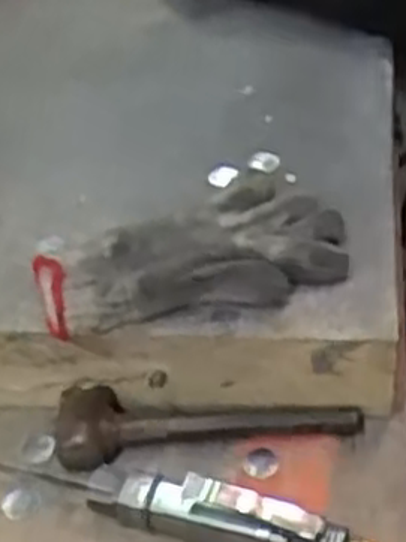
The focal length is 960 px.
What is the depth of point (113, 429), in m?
0.597
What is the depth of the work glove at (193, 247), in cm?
63.6
